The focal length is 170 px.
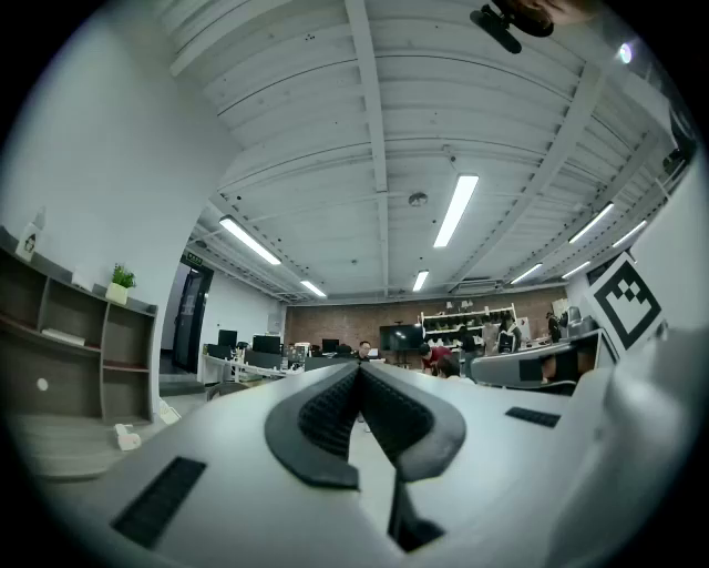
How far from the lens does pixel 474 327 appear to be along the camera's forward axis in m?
4.076

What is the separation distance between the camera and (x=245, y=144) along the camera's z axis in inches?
45.19

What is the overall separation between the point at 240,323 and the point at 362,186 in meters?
4.201

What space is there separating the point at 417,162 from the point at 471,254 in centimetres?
255.7

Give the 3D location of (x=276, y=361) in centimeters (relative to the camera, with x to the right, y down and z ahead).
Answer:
(-118.8, 119.3, 227.8)

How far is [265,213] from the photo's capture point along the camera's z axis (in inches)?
80.74

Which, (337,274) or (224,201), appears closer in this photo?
(224,201)

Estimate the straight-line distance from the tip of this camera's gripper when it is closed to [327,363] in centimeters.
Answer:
232.5

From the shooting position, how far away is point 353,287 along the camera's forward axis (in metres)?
4.695

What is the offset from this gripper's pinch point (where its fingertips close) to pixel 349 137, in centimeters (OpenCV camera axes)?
(-5.2, -135.1, 110.1)

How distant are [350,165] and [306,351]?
2.718 m

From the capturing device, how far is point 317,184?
1.702 meters

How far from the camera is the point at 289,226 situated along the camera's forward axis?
2348 mm

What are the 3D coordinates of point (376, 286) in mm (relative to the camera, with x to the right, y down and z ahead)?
(610, 112, 4695)

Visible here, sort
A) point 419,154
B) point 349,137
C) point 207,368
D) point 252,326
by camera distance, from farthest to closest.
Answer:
point 252,326, point 207,368, point 419,154, point 349,137

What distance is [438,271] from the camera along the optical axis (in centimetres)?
384.3

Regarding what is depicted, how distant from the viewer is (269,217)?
2137 millimetres

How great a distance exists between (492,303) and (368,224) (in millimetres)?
4596

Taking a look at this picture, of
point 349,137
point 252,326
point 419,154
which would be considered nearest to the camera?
point 349,137

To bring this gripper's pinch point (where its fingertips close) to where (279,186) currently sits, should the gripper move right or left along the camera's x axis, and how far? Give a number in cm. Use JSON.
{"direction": "left", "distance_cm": 86.9}

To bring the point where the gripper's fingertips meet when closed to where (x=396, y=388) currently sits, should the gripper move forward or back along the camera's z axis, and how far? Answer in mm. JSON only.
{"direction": "back", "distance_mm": 40}

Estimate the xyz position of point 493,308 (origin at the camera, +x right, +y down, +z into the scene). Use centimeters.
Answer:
(415.5, 78.3, 413.6)

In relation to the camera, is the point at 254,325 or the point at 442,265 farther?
the point at 254,325

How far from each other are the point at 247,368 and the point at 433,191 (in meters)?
3.742

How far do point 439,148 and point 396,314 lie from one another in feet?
13.612

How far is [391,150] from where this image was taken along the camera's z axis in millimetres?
1334

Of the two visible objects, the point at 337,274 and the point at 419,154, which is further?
the point at 337,274
